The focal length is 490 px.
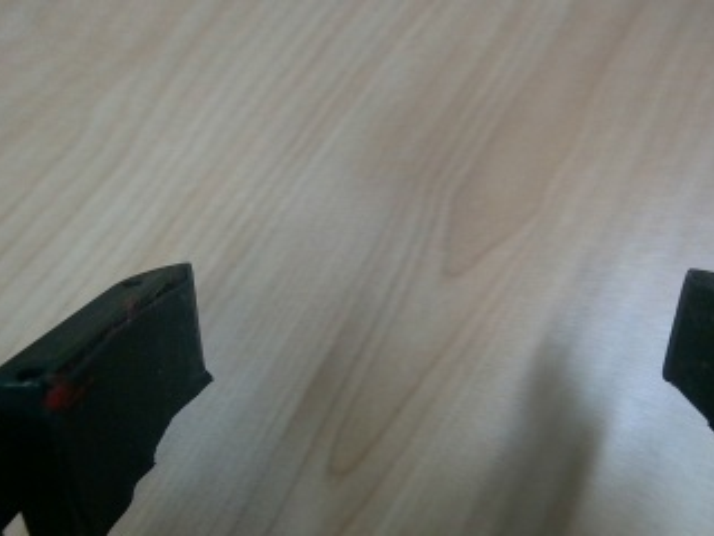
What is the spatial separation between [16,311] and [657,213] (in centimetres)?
18.5

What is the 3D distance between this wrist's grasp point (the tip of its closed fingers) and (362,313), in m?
0.025

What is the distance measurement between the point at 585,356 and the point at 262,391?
0.274 ft

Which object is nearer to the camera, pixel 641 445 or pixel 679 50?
pixel 641 445

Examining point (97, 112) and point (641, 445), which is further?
point (97, 112)

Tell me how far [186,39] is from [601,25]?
144 mm

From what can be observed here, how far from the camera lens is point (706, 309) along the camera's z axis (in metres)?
0.073

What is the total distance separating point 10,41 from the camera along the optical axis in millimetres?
185

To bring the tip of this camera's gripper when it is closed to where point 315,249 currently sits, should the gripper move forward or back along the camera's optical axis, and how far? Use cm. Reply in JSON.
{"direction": "forward", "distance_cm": 2.7}

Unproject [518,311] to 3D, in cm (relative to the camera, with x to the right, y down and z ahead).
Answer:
(4.3, 1.2, 12.6)

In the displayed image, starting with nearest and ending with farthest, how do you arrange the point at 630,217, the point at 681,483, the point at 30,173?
the point at 681,483 < the point at 630,217 < the point at 30,173

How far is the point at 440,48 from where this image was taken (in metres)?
0.161

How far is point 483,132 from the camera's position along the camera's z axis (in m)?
0.147

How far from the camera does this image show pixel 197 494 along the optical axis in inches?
4.73

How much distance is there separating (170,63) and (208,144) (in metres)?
0.039

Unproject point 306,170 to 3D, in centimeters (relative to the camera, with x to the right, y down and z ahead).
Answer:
(-1.5, -3.0, 15.0)

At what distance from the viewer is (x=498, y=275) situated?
5.13 inches

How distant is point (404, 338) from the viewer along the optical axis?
12.7 cm

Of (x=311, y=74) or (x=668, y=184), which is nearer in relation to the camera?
(x=668, y=184)

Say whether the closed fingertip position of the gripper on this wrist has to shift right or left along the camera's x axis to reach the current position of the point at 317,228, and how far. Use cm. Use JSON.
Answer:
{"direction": "left", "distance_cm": 2.8}

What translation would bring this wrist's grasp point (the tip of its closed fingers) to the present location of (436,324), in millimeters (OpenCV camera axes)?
(4, 7, 15)

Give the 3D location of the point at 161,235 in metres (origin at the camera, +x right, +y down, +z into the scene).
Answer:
(-0.058, -0.010, 0.148)

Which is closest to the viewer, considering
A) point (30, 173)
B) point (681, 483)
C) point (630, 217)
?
point (681, 483)

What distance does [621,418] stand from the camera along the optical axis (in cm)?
11.4

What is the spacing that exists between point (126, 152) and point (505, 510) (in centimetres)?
15.2

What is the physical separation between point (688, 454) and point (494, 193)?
8.2 centimetres

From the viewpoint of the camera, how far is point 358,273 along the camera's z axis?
13.6cm
